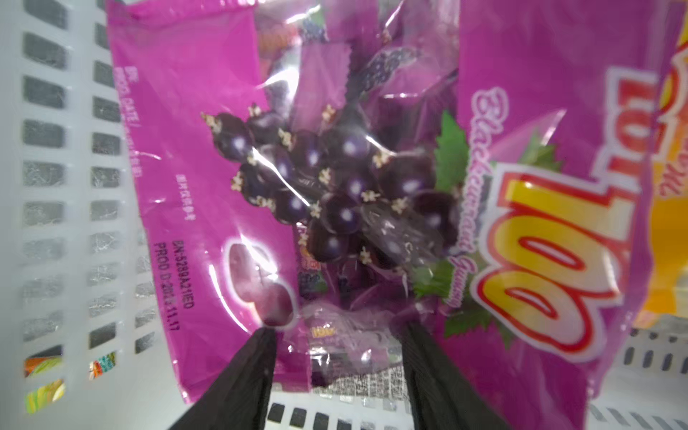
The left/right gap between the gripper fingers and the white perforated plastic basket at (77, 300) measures 9 cm left.
